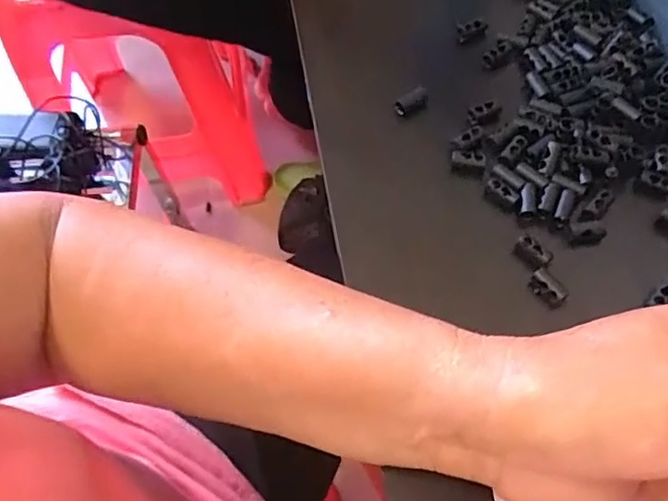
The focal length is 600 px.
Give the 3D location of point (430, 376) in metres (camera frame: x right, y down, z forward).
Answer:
(0.033, 0.043, 0.203)

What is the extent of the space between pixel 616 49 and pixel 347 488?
713mm

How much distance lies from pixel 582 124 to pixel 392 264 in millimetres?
129

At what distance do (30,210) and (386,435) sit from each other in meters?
0.19

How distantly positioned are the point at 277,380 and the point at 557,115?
0.21m

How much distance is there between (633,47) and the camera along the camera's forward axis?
338 millimetres

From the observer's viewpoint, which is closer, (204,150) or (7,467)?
(7,467)

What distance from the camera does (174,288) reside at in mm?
259

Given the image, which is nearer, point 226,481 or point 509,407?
point 509,407

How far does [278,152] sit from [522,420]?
3.799 feet

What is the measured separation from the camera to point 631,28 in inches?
13.58

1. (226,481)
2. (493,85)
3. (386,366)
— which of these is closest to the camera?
(386,366)

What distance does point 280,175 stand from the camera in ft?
4.09

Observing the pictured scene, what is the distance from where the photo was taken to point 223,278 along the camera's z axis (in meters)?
0.26

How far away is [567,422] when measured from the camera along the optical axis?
0.579ft

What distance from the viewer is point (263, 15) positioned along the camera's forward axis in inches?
30.36

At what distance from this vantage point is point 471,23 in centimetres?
36.7

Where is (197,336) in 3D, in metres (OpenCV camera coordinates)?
(-0.054, 0.035, 0.247)

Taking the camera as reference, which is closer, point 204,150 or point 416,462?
point 416,462

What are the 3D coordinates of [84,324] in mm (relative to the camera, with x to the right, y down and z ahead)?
(-105, 31, 265)

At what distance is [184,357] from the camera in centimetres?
24.9

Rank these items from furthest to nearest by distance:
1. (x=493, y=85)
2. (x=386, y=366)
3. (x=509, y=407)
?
(x=493, y=85), (x=386, y=366), (x=509, y=407)

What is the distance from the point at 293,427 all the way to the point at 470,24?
26.3 centimetres
